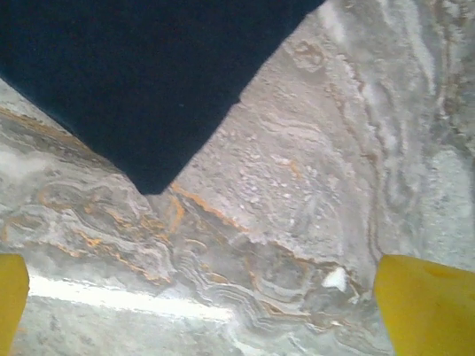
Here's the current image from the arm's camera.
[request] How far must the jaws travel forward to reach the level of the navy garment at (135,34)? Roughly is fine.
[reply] 0.09m ahead.
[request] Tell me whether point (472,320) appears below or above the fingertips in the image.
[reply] In the image, point (472,320) is below the fingertips.
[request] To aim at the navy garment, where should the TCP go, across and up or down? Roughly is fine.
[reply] It needs 0.03m left and 0.05m up.
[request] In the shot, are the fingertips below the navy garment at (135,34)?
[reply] Yes.
